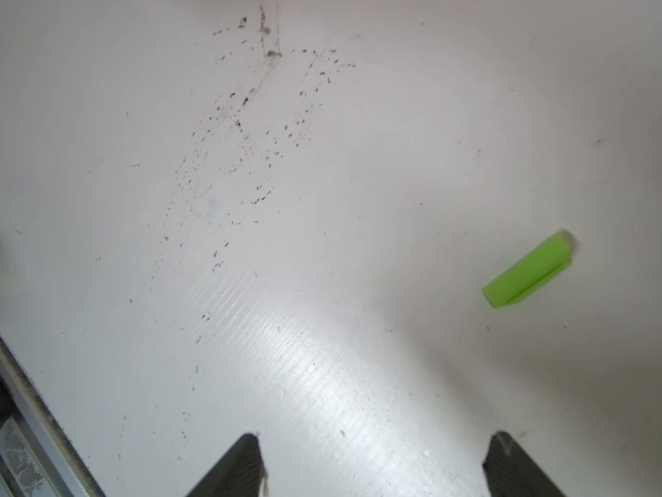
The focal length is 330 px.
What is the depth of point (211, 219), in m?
0.204
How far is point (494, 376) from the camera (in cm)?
16.0
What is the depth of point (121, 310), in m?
0.214
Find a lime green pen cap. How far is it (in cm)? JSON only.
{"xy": [535, 269], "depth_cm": 15.5}
